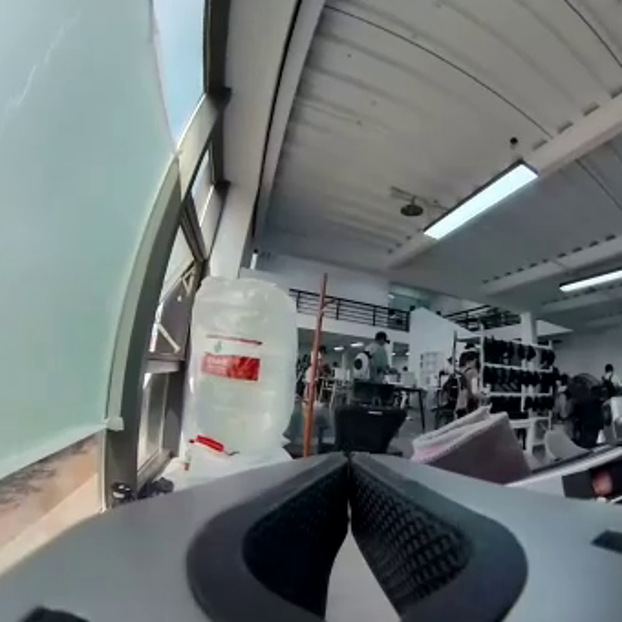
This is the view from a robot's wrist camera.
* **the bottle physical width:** 26.5 cm
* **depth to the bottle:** 63.2 cm
